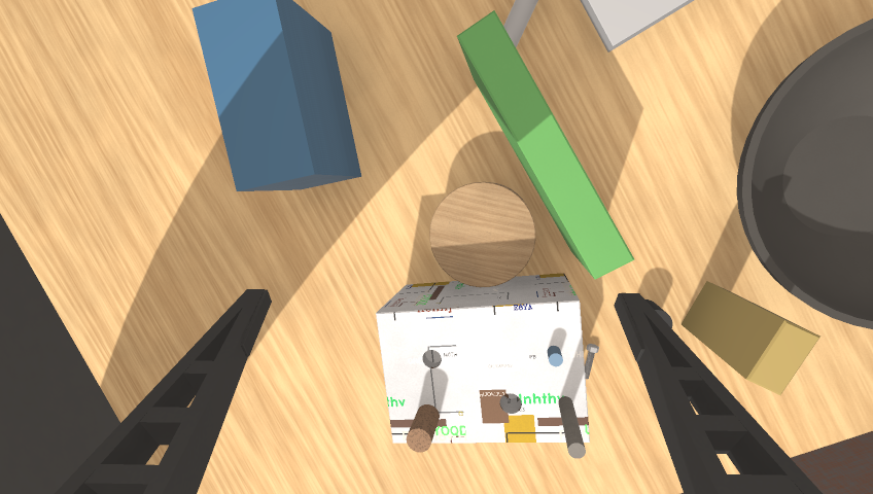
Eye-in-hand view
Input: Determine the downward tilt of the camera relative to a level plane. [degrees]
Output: 77°
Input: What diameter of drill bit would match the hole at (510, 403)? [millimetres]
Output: 11 mm
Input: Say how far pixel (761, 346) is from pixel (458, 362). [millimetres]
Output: 130 mm
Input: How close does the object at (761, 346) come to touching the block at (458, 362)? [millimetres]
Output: 63 mm
